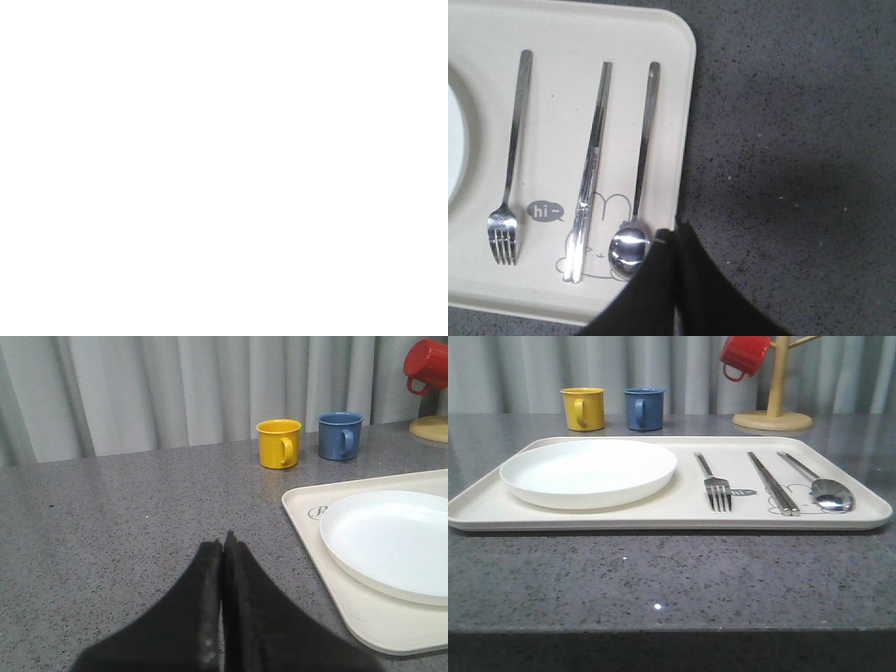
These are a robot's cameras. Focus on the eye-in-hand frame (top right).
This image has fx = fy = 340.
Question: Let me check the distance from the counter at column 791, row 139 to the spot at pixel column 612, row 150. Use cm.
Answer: Approximately 15.3 centimetres.

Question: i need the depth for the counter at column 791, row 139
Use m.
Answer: Maybe 0.291 metres.

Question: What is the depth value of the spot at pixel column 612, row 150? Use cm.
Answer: Close to 29.8 centimetres.

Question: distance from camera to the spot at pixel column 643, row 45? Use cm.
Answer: I'd say 30.3 centimetres.

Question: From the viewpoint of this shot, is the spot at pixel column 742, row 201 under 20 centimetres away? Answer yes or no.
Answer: no

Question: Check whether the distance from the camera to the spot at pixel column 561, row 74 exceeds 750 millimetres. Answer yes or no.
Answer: no

